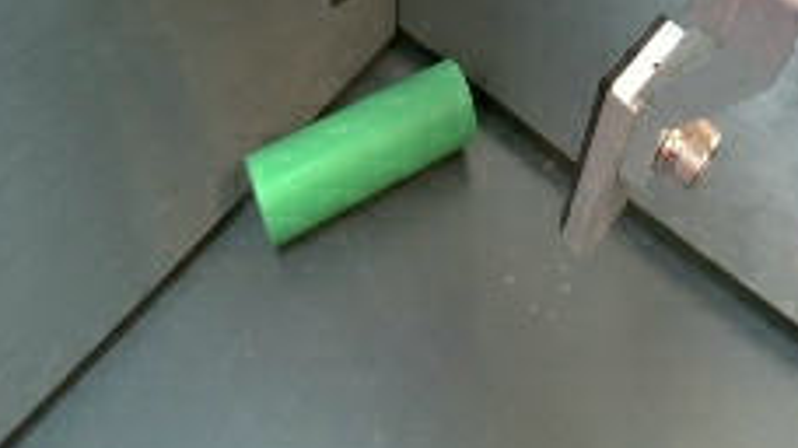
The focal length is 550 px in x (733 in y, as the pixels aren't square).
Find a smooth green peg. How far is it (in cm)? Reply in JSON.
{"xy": [362, 152], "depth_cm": 23.7}
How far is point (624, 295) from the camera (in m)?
0.237
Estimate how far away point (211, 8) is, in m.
0.239
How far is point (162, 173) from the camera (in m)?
0.228
